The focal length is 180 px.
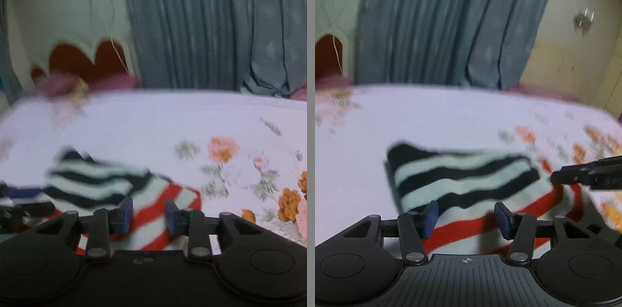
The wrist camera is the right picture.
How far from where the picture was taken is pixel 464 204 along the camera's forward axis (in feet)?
0.52

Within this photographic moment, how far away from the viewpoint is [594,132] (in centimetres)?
45.7

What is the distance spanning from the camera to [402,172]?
0.17m

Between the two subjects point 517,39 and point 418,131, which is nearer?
point 418,131

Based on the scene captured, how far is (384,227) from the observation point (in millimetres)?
84

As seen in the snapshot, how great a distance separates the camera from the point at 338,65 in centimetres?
97.0

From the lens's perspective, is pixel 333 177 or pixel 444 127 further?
pixel 444 127

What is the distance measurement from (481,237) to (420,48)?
140.2 cm

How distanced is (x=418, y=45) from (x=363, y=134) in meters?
1.25

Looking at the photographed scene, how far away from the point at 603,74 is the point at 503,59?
1.95 metres

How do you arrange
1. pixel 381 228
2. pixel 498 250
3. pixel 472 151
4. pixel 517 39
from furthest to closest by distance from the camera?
pixel 517 39
pixel 472 151
pixel 498 250
pixel 381 228

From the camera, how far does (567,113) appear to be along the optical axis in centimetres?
50.8

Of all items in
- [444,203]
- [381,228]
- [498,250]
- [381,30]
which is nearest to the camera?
[381,228]

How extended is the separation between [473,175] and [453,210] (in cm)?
5.3

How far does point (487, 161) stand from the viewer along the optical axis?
0.701ft

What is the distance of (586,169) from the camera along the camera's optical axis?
0.523 ft

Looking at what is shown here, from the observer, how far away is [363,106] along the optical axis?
0.868ft

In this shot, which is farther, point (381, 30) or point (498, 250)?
point (381, 30)

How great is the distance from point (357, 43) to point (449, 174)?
1.40m

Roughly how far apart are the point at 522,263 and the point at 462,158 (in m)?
0.16

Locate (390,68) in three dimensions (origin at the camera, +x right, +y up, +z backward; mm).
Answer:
(-606, 671, -1163)

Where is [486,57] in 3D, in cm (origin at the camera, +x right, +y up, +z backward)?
(15.5, 82.4, -134.2)

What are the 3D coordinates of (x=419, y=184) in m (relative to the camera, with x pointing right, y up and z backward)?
(-0.047, -0.029, -0.162)
